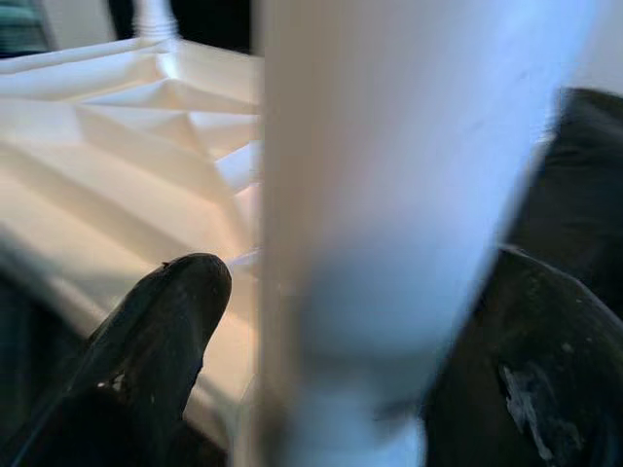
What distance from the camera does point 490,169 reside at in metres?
0.06

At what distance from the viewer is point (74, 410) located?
0.05 m

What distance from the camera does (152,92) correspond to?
1.201ft

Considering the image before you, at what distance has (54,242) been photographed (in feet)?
0.66

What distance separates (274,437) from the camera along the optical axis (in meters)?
0.10

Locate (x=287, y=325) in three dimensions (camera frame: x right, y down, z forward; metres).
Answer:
(-0.005, 0.019, 0.077)

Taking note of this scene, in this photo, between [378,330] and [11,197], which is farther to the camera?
[11,197]

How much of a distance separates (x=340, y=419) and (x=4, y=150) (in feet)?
0.99

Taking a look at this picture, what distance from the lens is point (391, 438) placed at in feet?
0.30

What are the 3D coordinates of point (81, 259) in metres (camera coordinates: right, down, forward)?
(-0.115, 0.015, 0.194)

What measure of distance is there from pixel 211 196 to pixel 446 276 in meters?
0.20

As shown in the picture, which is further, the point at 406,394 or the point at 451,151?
the point at 406,394

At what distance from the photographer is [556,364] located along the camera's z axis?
6.6cm

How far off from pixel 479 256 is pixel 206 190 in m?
0.20

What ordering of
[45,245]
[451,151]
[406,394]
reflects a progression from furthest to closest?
[45,245] > [406,394] > [451,151]

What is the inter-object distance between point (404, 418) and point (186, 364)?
5.1cm

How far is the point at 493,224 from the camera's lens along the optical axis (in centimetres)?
7.1

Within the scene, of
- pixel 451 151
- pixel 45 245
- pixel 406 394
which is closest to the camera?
pixel 451 151

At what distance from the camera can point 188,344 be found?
0.247ft

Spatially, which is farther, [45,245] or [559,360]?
[45,245]

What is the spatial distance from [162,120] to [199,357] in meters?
0.27

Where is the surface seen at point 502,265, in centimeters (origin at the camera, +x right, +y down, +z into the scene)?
(3.8, 0.7, 7.7)

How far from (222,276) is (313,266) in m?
0.04
